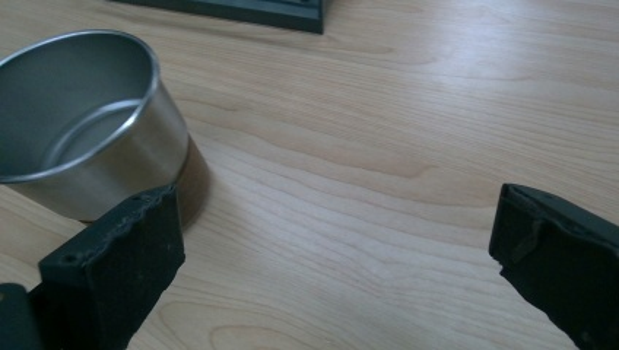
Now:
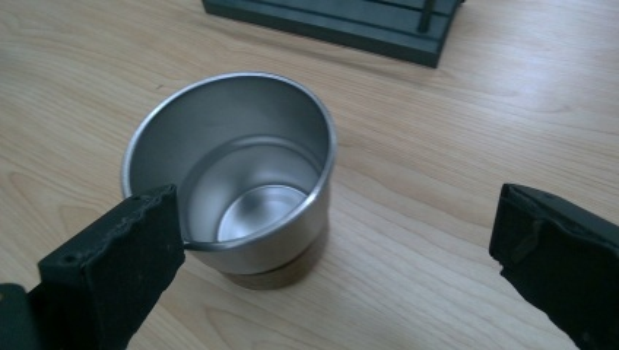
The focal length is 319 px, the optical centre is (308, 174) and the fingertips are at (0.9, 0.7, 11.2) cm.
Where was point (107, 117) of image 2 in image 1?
out of view
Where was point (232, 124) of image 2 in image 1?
[95, 88]
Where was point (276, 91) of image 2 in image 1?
[125, 49]
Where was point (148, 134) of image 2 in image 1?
out of view
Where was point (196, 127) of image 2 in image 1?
[52, 91]
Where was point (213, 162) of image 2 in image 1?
[86, 129]
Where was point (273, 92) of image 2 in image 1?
[123, 51]
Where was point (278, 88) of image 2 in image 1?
[125, 46]
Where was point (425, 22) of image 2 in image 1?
out of view
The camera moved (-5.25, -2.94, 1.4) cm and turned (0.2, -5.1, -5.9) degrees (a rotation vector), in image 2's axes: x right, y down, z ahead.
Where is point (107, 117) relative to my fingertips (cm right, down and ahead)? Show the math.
Match in image 1: out of view, so can't triangulate
Depth ~ 25.1 cm
Right of the camera ~ -16.1 cm
Down from the camera ~ -4.6 cm
Offset = (right, down, depth) - fingertips = (-16.1, -4.6, 25.1) - (0.9, 0.7, 11.2) = (-17.0, -5.3, 13.9) cm
Between the fingers? no
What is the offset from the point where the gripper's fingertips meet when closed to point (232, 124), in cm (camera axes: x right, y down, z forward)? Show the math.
Match in image 1: (95, 88)
Lens distortion: small
With the camera's turn undone = (95, 88) rotated by (-0.2, 5.1, 5.9) degrees = (143, 75)
Disparity in x = 143 - 232 = -89 px
Pixels from centre = 143 - 308 = -165 px
Depth = (focal length * move right - pixels from centre * move ahead) / disparity = (319 * (-5.25) - (-165) * 1.4) / (-89) = (-1674.75 - (-231)) / (-89) = -1443.75 / (-89) = 16.2 cm
Right of the camera = (x - centre x) * depth / focal length = (232 - 308) * 16.2 / 319 = -3.9 cm
Down from the camera = (y - centre y) * depth / focal length = (124 - 174) * 16.2 / 319 = -2.5 cm
Offset = (right, down, depth) - fingertips = (-3.9, -2.5, 16.2) - (0.9, 0.7, 11.2) = (-4.8, -3.2, 5.0) cm
Between the fingers? no
